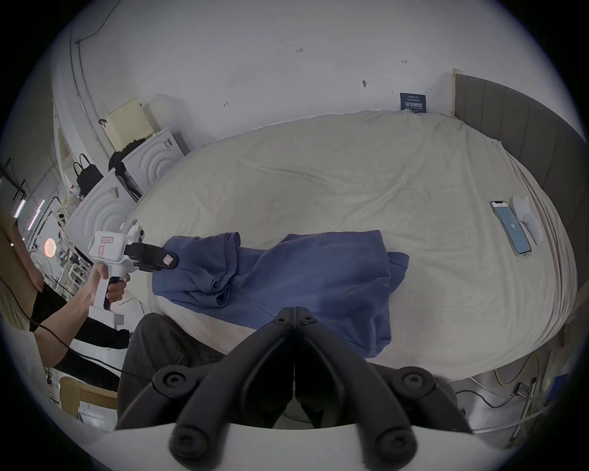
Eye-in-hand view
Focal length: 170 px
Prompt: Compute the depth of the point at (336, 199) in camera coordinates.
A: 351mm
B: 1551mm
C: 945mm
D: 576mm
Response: A

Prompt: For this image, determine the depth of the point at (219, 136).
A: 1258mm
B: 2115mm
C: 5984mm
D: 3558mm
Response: A

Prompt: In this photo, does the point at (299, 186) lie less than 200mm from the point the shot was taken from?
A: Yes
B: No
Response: B

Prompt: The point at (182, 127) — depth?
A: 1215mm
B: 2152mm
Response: A

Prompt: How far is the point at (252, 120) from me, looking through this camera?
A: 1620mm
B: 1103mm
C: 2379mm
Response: B

